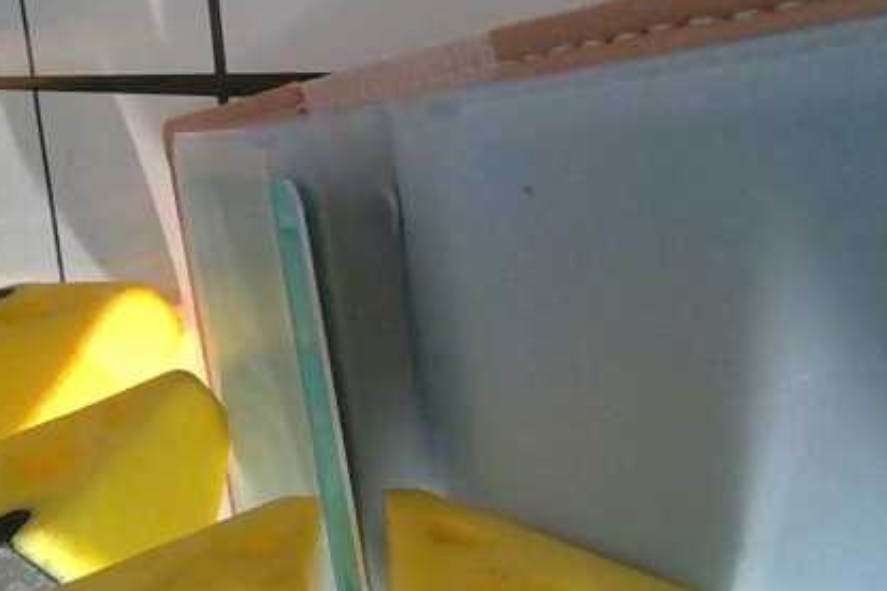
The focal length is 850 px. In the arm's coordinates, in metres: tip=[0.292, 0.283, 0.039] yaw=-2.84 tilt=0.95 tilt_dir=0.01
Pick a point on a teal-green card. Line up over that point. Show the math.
Teal-green card: pixel (314, 348)
Where the gripper would land: (471, 481)
Error right in the picture ~ -0.028 m
Error up in the picture ~ 0.010 m
Picture right, in the arm's axes = (cos(yaw), sin(yaw)) = (cos(-2.84), sin(-2.84)) = (-0.955, -0.297)
Picture up, in the arm's axes = (-sin(yaw), cos(yaw)) = (0.297, -0.955)
Move = error right * picture right + error up * picture up = -0.028 * (-0.955, -0.297) + 0.010 * (0.297, -0.955) = (0.030, -0.001) m
Target = tip + move = (0.292, 0.283) + (0.030, -0.001) = (0.322, 0.282) m
Distance to move = sqrt(0.030**2 + (-0.001)**2) = 0.030 m
Lined up already (within 0.02 m)? 0.030 >= 0.02, so no
